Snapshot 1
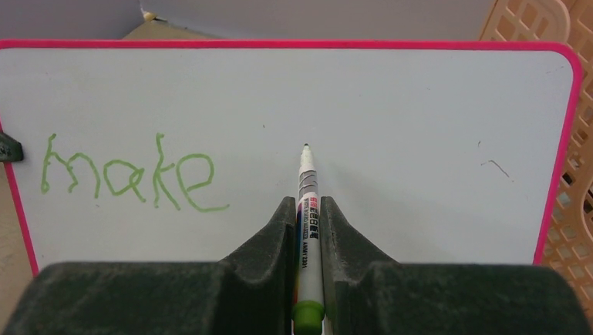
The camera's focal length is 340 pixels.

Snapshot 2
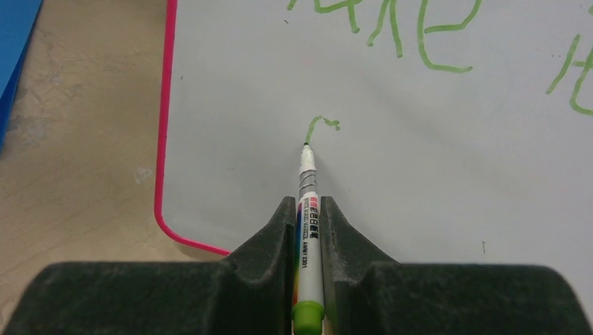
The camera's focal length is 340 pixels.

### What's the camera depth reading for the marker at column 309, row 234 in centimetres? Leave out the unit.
12.3

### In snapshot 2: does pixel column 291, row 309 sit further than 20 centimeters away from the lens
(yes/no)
no

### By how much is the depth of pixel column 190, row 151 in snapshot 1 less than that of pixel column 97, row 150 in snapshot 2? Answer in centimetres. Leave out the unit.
6.2

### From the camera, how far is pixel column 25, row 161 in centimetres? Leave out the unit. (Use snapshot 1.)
27.1

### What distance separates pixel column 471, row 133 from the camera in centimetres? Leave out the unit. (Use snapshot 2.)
19.8

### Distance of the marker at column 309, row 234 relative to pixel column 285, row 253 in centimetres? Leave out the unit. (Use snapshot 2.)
3.5

